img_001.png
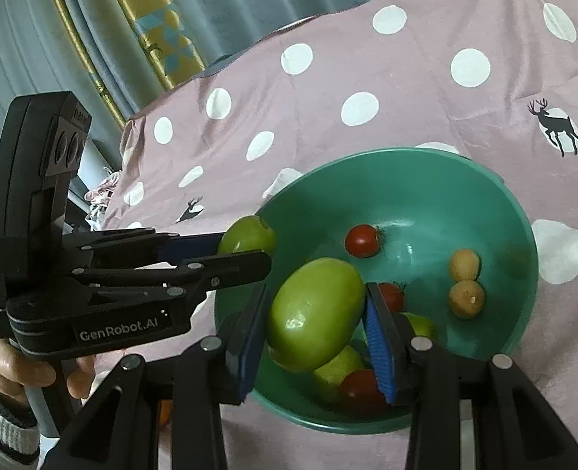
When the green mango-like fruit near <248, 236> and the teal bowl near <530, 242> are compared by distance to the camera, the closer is the teal bowl.
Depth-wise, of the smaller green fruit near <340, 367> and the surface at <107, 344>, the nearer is the surface at <107, 344>.
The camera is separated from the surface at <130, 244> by 15.7 cm.
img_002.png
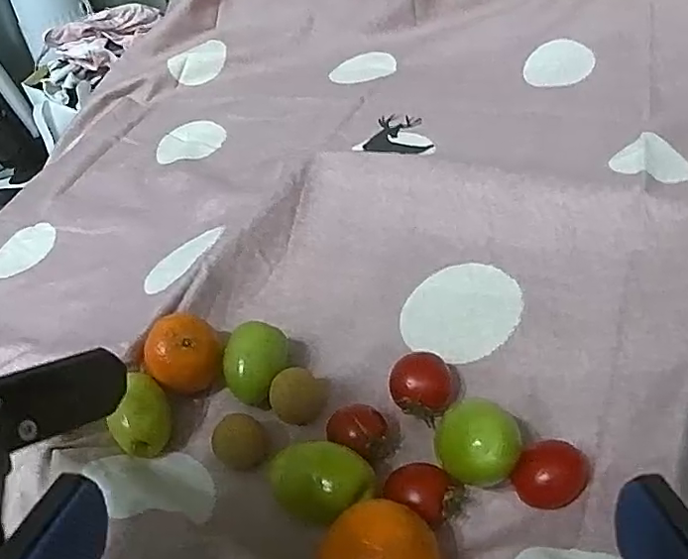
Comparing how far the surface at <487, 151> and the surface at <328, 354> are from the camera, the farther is the surface at <487, 151>.
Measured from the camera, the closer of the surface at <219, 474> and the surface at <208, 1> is the surface at <219, 474>.
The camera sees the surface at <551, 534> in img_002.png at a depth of 22.0 cm.
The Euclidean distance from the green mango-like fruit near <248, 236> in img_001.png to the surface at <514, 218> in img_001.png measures 16.3 cm.
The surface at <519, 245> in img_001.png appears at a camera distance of 11.7 cm.
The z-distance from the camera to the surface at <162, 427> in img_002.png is 30.0 cm.
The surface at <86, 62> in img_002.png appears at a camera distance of 76.0 cm.
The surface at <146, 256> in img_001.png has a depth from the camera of 16.7 cm.
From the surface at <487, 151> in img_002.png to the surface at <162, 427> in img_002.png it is 30.8 cm.
